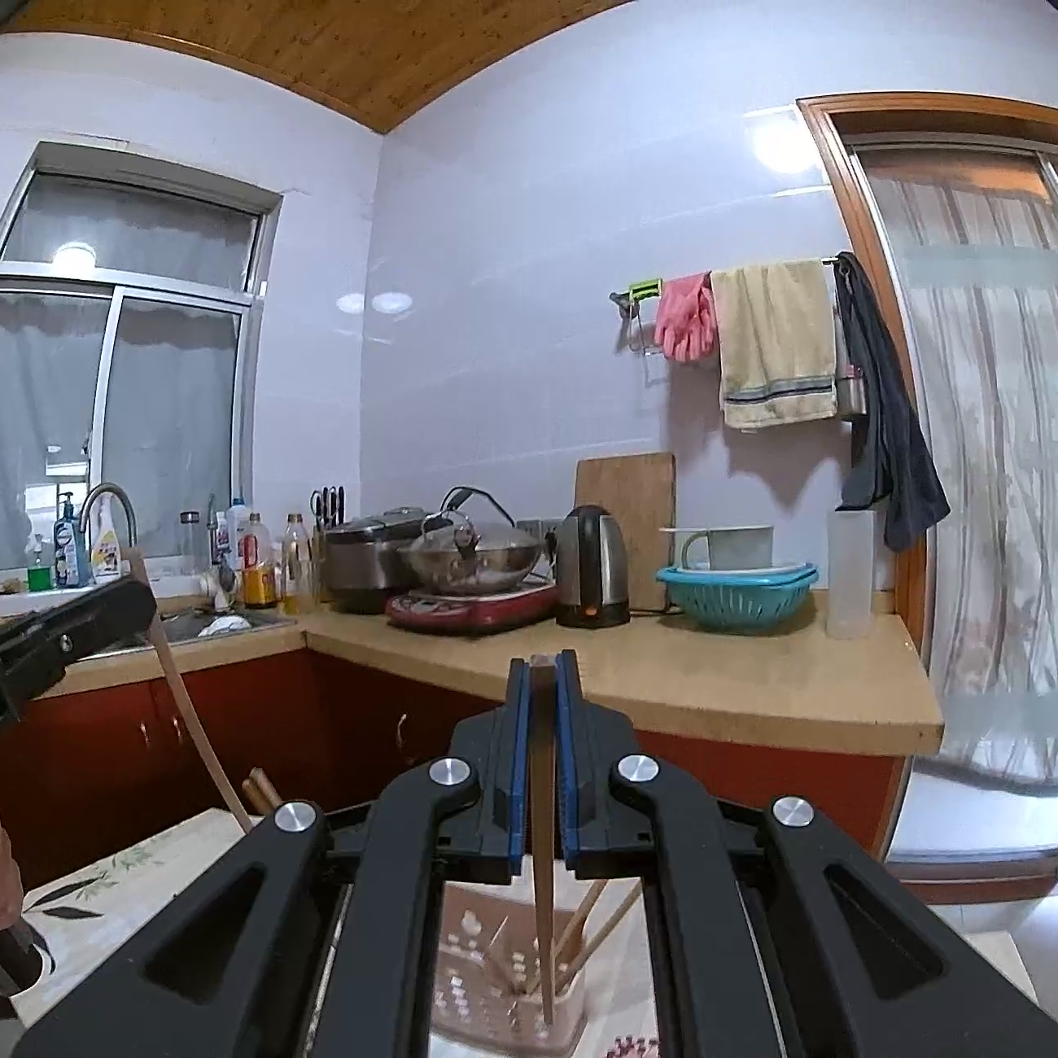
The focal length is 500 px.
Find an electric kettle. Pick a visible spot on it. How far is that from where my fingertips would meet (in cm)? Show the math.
Where the fingertips would meet: pixel (544, 686), depth ≈ 12.9 cm
Electric kettle: pixel (593, 570), depth ≈ 91.1 cm
Forward = object depth − fingertip depth = 91.1 − 12.9 = 78.2 cm
Right of the fingertips ≈ 9.6 cm
Down from the fingertips ≈ 0.3 cm
Distance = √(forward² + right² + down²) = √(78.2² + 9.6² + 0.3²) = 78.8 cm
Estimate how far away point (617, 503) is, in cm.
112.9
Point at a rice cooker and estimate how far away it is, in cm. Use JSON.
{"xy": [373, 554], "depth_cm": 112.7}
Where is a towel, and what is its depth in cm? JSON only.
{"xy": [776, 343], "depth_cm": 84.4}
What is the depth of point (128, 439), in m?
1.195
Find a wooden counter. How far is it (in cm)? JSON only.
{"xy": [699, 668], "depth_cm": 64.0}
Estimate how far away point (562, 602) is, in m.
0.961
